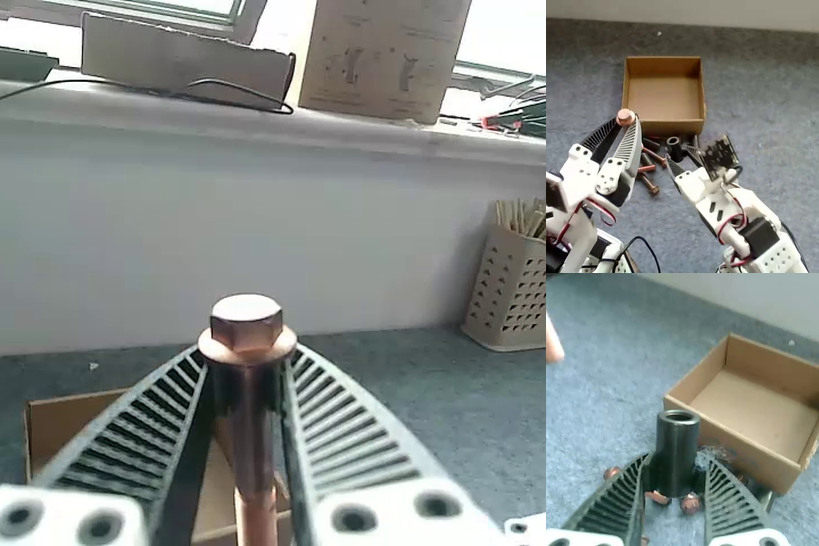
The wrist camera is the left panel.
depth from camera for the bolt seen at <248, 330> About 11.7 centimetres.
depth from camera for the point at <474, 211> About 66.7 centimetres.
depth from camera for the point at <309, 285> About 61.8 centimetres.
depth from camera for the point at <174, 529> About 8.9 centimetres.
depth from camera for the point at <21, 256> About 47.4 centimetres.
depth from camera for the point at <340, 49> About 53.7 centimetres.
